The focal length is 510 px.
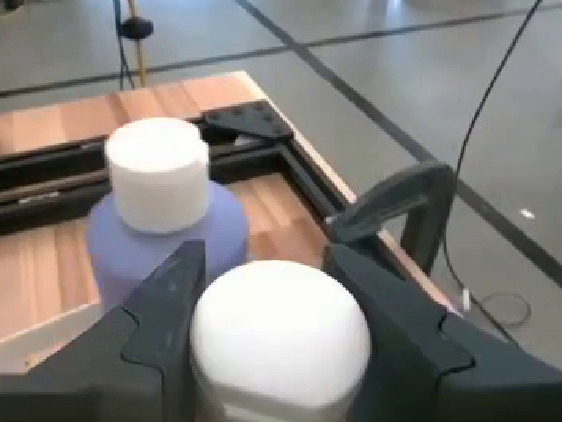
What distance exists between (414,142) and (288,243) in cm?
181.5

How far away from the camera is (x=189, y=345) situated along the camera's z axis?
0.078 metres

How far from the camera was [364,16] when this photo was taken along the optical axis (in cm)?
313.8

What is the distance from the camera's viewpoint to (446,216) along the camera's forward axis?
0.375 meters

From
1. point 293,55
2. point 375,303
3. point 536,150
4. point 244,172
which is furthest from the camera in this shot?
point 293,55

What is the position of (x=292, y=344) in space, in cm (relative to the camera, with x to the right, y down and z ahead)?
(0.1, 2.1, 7.9)

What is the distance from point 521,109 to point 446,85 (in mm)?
343

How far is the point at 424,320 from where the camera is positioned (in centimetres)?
7.3

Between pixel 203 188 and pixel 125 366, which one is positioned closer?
pixel 125 366

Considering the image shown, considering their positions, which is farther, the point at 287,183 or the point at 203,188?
the point at 287,183

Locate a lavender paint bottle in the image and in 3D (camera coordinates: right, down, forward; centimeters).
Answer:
(164, 233), at (-3.2, 0.6, 13.9)

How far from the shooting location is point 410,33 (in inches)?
115.32

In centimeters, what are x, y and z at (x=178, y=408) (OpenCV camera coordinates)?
(-1.5, 2.8, 7.1)

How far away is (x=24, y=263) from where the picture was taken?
32.0 centimetres

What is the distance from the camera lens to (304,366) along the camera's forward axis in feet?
0.255

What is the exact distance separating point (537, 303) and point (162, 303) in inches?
61.51

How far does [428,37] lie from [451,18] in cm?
33.5

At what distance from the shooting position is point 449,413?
0.195ft
